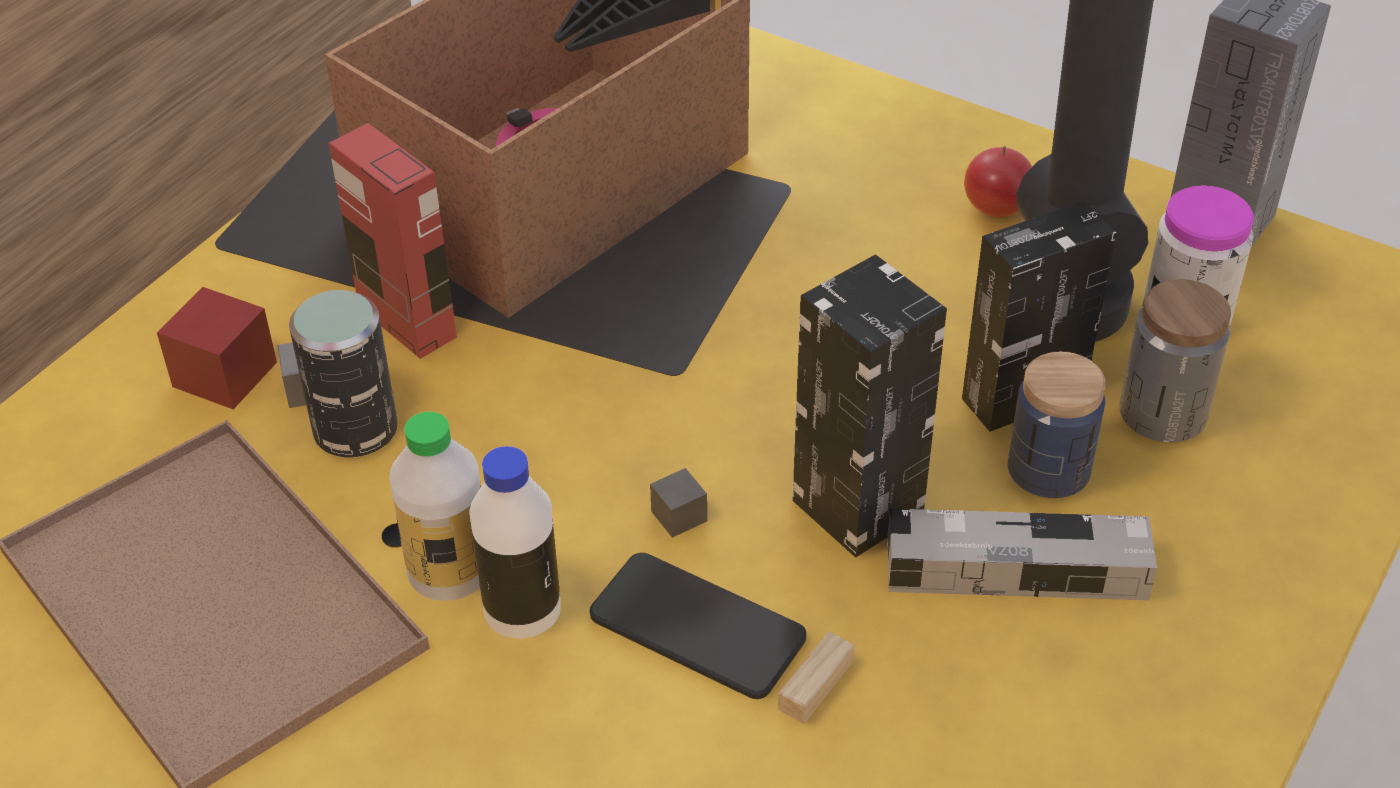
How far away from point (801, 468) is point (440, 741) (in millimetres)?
328

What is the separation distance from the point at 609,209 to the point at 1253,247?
1.823 ft

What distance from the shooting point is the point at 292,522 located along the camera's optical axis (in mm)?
1399

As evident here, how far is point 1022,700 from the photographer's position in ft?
4.206

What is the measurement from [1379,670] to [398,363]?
3.964 feet

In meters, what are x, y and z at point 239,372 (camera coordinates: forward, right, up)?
(1.479, -0.363, 0.017)

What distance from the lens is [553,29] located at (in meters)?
1.733

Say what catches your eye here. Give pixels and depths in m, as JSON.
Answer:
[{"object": "tray", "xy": [211, 604], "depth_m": 1.344}]

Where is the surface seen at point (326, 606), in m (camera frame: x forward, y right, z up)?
(1.342, -0.267, -0.152)

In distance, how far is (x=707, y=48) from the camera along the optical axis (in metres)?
1.587

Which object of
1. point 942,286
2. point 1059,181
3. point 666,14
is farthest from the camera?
point 942,286

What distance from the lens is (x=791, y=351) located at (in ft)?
5.020

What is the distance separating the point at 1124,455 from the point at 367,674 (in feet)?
1.952

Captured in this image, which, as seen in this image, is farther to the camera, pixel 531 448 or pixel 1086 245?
pixel 531 448

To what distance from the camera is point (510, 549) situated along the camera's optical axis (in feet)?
4.121

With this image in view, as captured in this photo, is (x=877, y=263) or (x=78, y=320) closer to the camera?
(x=877, y=263)

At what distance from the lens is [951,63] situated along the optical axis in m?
2.941

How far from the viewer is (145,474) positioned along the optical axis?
1.433m
